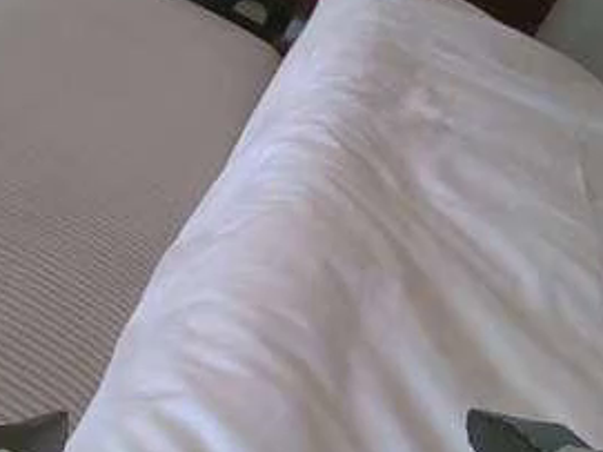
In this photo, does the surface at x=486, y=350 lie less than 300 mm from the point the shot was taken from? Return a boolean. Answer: False
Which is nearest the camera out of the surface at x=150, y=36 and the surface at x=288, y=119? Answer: The surface at x=288, y=119
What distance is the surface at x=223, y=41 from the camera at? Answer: 1404 mm
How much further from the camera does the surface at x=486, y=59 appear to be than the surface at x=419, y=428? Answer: 728 mm
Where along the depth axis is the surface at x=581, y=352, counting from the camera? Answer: 683 mm
